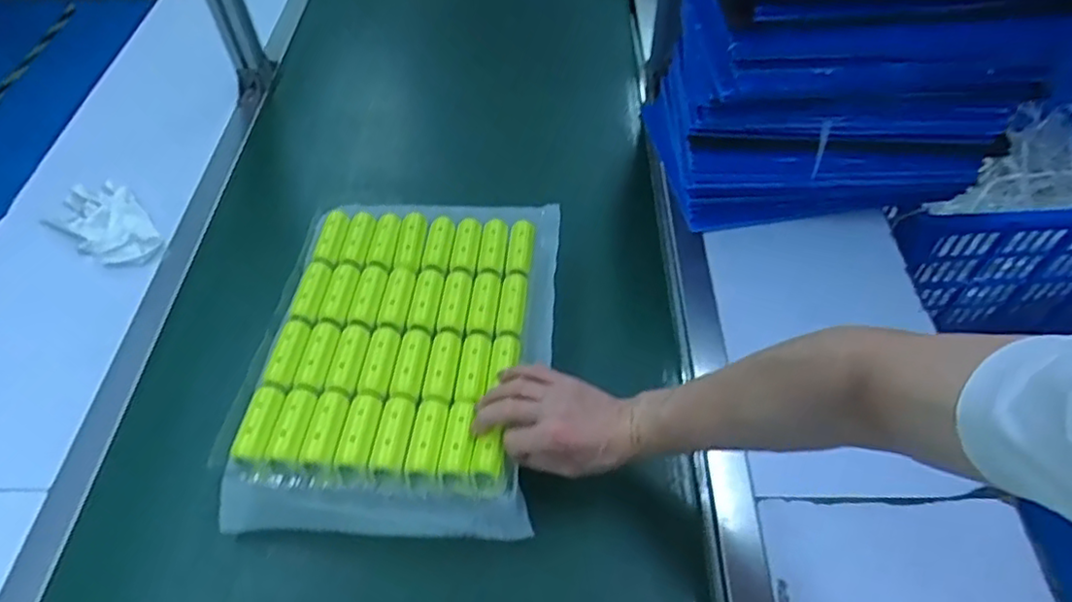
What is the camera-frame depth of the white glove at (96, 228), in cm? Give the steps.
Edges: (71, 189), (157, 255)
Real size across the view ≈ 14.6 cm
Size in the image = √((157 - 71)² + (255 - 189)²) = 108 px
Focal length ≈ 660 px
Depth = focal length · real size / size in the image = 660 · 14.6 / 108 = 89.2 cm
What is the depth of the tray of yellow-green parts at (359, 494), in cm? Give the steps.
Edges: (220, 529), (559, 206)
Real size across the view ≈ 49.5 cm
Size in the image = √((559 - 220)² + (529 - 206)²) = 468 px
Depth = focal length · real size / size in the image = 660 · 49.5 / 468 = 69.8 cm
